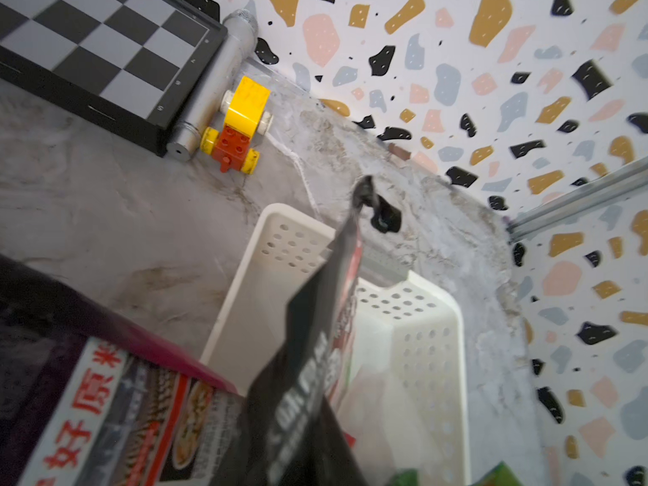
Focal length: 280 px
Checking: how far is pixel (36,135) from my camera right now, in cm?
Approx. 22.2 cm

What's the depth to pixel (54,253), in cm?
Approx. 20.1 cm

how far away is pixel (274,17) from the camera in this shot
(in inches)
Approx. 15.2 in

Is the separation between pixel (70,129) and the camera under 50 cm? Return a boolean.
True

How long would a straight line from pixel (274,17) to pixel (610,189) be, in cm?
Approx. 56.2 cm

